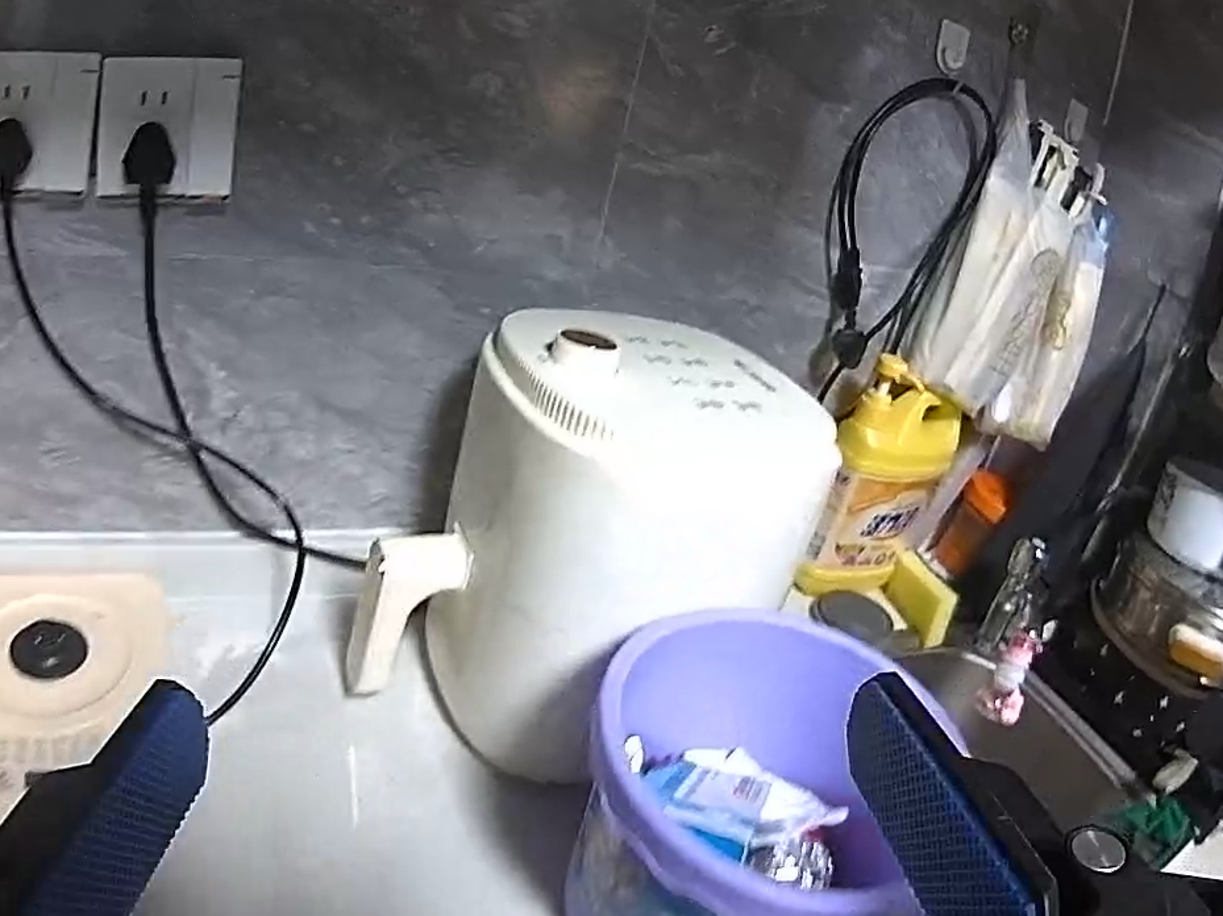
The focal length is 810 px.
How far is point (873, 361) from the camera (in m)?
0.718
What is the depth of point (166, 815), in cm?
9.4
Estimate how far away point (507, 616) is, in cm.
45.5
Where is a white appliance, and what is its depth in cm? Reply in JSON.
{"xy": [631, 525], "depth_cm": 40.3}
